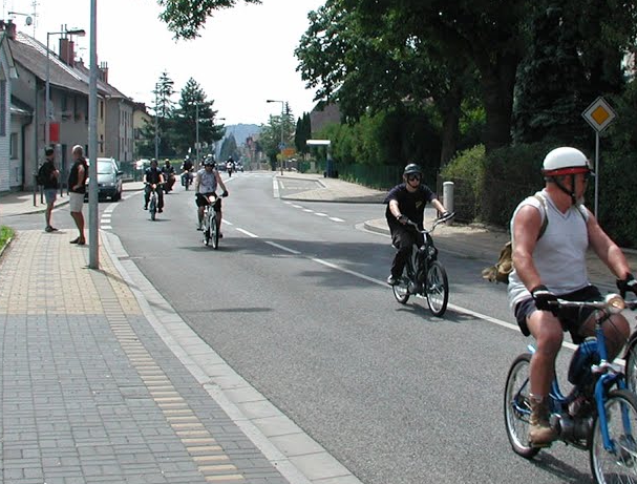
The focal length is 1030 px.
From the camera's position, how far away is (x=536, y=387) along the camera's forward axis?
5626mm

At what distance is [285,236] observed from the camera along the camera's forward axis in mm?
25251

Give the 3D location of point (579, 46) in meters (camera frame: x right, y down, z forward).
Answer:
(6.12, -4.57, 23.66)

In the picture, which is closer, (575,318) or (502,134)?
(575,318)

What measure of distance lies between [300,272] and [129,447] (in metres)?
10.9

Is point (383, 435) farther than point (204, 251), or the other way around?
point (204, 251)

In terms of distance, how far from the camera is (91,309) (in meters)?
11.6

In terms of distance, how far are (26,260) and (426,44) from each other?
573 inches

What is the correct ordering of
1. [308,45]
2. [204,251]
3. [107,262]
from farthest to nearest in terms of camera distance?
[308,45] → [204,251] → [107,262]

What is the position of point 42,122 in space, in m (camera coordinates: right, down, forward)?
(-16.29, -7.10, 61.53)

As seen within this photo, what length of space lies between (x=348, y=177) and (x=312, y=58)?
71.5ft

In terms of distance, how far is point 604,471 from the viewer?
5.20 meters

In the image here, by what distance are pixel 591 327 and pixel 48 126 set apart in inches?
1642

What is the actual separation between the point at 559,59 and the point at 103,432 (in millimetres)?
23699

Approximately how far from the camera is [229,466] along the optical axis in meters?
5.71

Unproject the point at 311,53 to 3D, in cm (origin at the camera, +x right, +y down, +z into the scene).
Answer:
(-41, -1061, 5747)

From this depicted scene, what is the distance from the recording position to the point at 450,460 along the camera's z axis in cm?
608

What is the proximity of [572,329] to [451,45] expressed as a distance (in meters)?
21.4

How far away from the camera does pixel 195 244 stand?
72.9ft

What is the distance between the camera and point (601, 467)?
17.1 feet

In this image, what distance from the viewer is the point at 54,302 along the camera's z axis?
1190 centimetres

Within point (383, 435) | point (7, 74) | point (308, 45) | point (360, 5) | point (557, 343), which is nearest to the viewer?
point (557, 343)

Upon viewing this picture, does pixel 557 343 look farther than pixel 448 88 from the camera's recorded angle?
No
